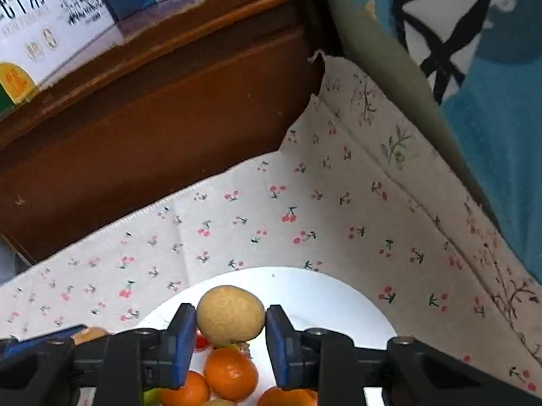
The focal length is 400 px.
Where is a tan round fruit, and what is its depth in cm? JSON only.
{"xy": [229, 314], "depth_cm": 13.2}
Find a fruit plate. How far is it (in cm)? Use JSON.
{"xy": [314, 300], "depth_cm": 23.7}
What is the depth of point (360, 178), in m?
0.276
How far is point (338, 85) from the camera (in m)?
0.306
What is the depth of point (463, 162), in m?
0.157
